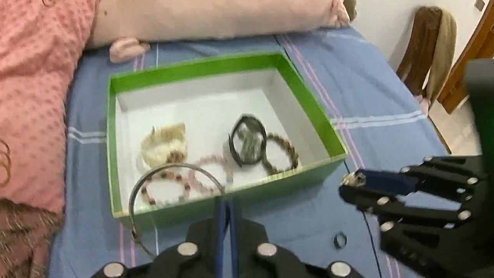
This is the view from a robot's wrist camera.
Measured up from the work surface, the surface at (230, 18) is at 65 millimeters.
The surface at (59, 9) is 144 millimeters above the work surface.
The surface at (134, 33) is 44 millimeters above the work surface.
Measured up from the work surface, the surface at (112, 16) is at 81 millimeters.
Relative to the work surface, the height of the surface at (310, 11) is 86 millimeters.
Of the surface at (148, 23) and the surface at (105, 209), the surface at (105, 209) is lower.
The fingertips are 162 millimeters off the work surface.
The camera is 290 millimeters above the work surface.
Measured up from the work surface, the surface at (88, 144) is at 0 millimeters.
